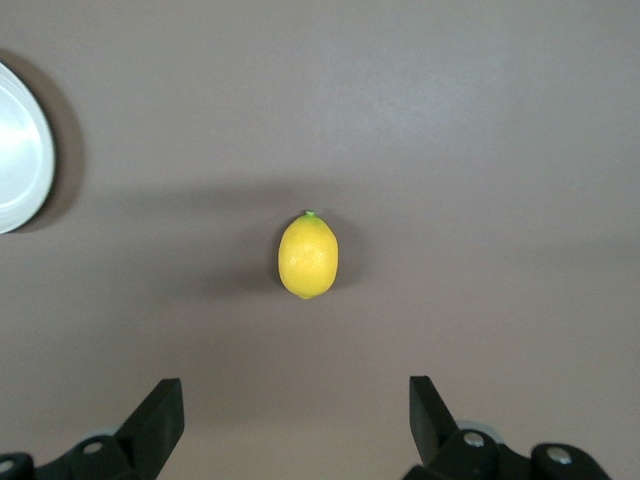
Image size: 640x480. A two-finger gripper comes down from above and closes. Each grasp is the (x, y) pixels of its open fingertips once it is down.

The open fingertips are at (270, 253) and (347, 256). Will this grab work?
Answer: Yes

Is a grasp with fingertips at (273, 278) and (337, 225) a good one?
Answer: Yes

